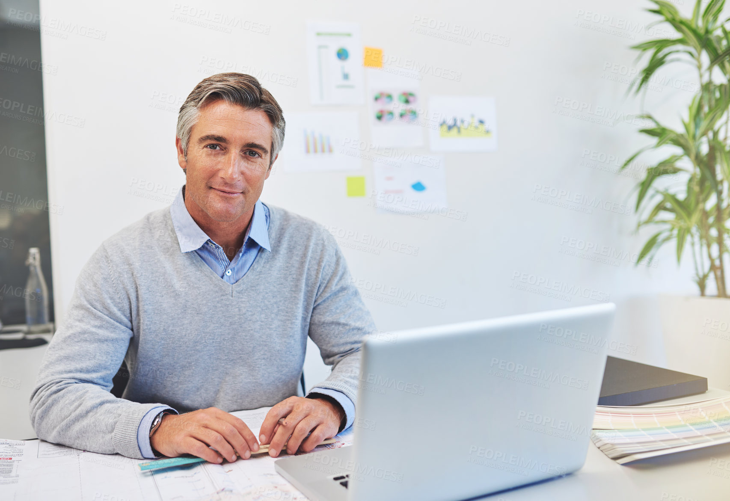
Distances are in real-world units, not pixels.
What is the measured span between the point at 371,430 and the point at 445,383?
0.34 ft

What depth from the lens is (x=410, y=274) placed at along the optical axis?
2604 millimetres

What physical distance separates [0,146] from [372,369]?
198cm

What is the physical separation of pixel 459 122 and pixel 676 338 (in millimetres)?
1460

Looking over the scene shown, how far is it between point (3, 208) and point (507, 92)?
2.21 metres

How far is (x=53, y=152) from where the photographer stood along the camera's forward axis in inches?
81.7

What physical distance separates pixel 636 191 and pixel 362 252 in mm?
1534

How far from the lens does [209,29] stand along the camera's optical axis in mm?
2260

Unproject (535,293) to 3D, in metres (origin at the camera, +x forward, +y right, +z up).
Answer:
(2.81, 0.86, -0.22)

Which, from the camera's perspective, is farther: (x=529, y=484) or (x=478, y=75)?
(x=478, y=75)

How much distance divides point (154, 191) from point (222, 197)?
1.04 metres

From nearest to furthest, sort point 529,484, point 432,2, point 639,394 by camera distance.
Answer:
point 529,484
point 639,394
point 432,2

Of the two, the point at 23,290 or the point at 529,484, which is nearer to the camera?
the point at 529,484

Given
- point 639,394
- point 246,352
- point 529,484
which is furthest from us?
point 246,352

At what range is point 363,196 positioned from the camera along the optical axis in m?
2.52

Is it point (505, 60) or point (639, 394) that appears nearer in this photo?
point (639, 394)

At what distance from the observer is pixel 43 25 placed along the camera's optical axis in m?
2.04

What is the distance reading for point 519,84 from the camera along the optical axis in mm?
2719

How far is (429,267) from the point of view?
2633 millimetres

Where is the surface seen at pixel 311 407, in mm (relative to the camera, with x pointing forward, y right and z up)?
(1026, -98, -289)

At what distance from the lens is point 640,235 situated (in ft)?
9.77

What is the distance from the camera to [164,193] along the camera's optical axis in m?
2.25

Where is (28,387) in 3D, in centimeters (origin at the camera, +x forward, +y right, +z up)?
(176, -106, -43)
